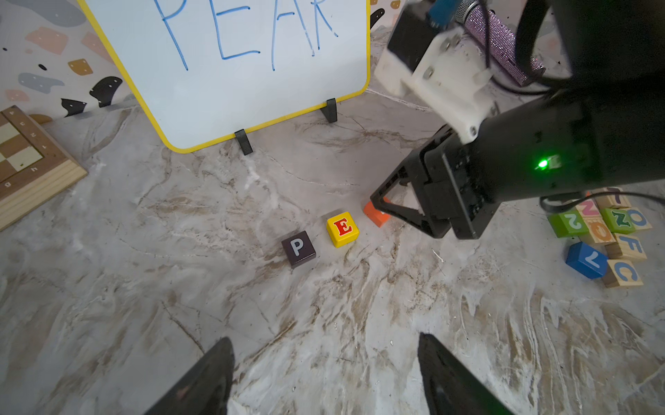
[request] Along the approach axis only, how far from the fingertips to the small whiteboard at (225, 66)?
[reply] Roughly 25.3 cm ahead of the tips.
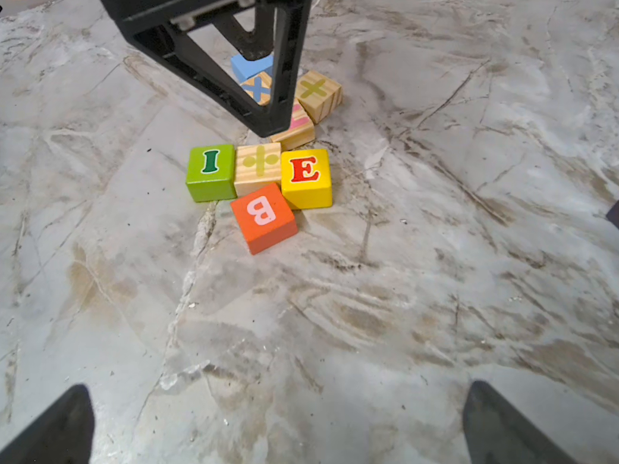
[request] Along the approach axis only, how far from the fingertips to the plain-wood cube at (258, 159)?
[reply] Roughly 16.7 cm ahead of the tips.
